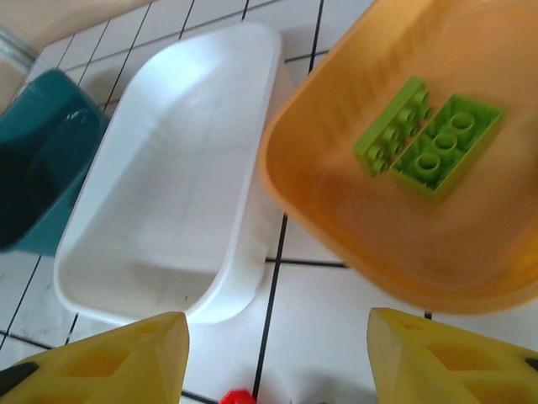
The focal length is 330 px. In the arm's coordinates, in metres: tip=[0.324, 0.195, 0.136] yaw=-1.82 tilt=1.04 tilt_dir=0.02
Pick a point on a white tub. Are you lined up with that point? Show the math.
White tub: at (171, 229)
Where the gripper would land if lowered vertically: (367, 361)
Offset right in the picture ≈ -0.154 m
Offset up in the picture ≈ 0.116 m
Picture right, in the arm's axes = (cos(yaw), sin(yaw)) = (cos(-1.82), sin(-1.82)) = (-0.247, -0.969)
Picture up, in the arm's axes = (-sin(yaw), cos(yaw)) = (0.969, -0.247)
Move = offset right × picture right + offset up × picture up = -0.154 × (-0.247, -0.969) + 0.116 × (0.969, -0.247) = (0.150, 0.121) m
Target = tip + move = (0.324, 0.195) + (0.150, 0.121) = (0.474, 0.316) m
Distance to move = √(0.150² + 0.121²) = 0.193 m
Lined up (within 0.02 m)? 0.193 ≥ 0.02, so no
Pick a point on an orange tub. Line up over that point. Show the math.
Orange tub: at (460, 256)
Where the gripper would land if lowered vertically: (367, 361)
Offset right in the picture ≈ 0.062 m
Offset up in the picture ≈ 0.051 m
Picture right, in the arm's axes = (cos(yaw), sin(yaw)) = (cos(-1.82), sin(-1.82)) = (-0.247, -0.969)
Picture up, in the arm's axes = (-sin(yaw), cos(yaw)) = (0.969, -0.247)
Move = offset right × picture right + offset up × picture up = 0.062 × (-0.247, -0.969) + 0.051 × (0.969, -0.247) = (0.034, -0.073) m
Target = tip + move = (0.324, 0.195) + (0.034, -0.073) = (0.358, 0.122) m
Distance to move = √(0.034² + (-0.073)²) = 0.081 m
Lined up to begin with (within 0.02 m)? 0.081 ≥ 0.02, so no
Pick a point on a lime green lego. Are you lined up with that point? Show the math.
Lime green lego: at (445, 149)
Where the gripper would land if lowered vertically: (367, 361)
Offset right in the picture ≈ 0.070 m
Offset up in the picture ≈ 0.113 m
Picture right, in the arm's axes = (cos(yaw), sin(yaw)) = (cos(-1.82), sin(-1.82)) = (-0.247, -0.969)
Picture up, in the arm's axes = (-sin(yaw), cos(yaw)) = (0.969, -0.247)
Move = offset right × picture right + offset up × picture up = 0.070 × (-0.247, -0.969) + 0.113 × (0.969, -0.247) = (0.092, -0.096) m
Target = tip + move = (0.324, 0.195) + (0.092, -0.096) = (0.416, 0.099) m
Distance to move = √(0.092² + (-0.096)²) = 0.133 m
Lined up (within 0.02 m)? 0.133 ≥ 0.02, so no
